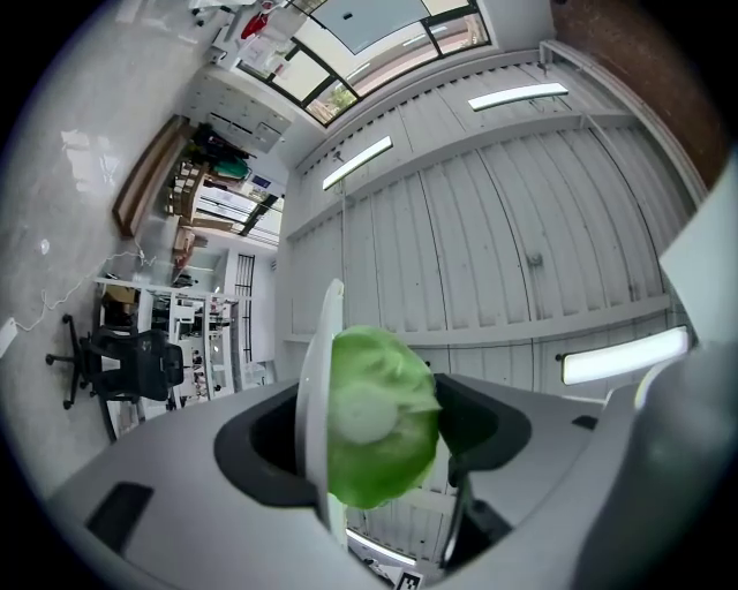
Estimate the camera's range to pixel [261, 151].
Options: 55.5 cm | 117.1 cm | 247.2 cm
247.2 cm
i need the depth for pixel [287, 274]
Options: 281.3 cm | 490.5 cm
281.3 cm
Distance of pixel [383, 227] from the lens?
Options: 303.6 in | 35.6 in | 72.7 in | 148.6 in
72.7 in
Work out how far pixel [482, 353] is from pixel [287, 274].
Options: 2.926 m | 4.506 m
2.926 m
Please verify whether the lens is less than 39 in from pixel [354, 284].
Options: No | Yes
No
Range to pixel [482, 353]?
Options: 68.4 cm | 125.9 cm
125.9 cm
